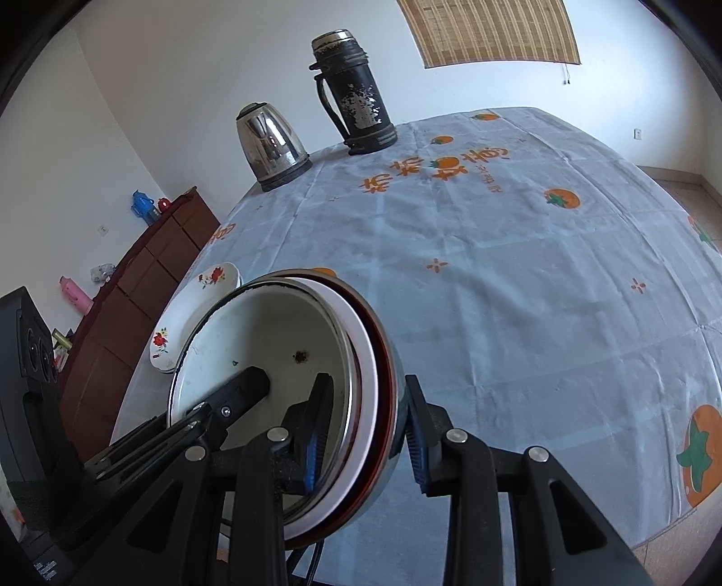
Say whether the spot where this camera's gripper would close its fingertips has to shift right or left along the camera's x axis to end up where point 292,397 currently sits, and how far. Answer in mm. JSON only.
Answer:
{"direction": "left", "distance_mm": 40}

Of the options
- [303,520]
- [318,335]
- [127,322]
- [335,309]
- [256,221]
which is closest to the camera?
[303,520]

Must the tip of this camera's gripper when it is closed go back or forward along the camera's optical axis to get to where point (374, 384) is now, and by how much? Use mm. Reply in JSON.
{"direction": "back", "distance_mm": 44}

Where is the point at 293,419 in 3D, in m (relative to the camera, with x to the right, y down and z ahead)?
(-0.024, 0.037, 0.087)

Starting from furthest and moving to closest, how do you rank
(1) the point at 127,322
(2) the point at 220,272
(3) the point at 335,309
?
(1) the point at 127,322 → (2) the point at 220,272 → (3) the point at 335,309

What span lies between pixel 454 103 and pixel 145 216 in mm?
2686

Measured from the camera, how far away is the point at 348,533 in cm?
14.4

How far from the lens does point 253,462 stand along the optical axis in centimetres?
6.4

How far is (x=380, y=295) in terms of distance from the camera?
10.87 inches

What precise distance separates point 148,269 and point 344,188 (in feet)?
6.327

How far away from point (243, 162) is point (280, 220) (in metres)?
1.911

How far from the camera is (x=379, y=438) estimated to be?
0.257 feet

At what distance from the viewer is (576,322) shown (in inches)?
7.09

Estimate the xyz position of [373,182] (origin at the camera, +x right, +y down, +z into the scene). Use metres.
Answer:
(0.018, -0.230, 0.461)

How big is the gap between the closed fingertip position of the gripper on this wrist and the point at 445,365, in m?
0.097

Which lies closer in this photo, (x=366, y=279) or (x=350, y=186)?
(x=366, y=279)

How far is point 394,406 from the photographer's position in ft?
0.275

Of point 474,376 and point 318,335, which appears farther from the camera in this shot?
point 474,376

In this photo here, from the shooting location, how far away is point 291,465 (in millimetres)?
68

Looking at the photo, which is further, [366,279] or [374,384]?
[366,279]

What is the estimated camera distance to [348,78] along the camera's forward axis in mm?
451

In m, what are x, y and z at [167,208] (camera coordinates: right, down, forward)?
(-1.769, -0.923, 1.912)

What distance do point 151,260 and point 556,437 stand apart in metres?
2.334

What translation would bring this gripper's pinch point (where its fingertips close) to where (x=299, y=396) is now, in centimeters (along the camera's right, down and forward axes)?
(-3.6, 1.0, 1.3)

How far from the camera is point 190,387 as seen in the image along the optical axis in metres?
0.123

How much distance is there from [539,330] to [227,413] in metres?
0.224

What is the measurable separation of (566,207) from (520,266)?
0.138 meters
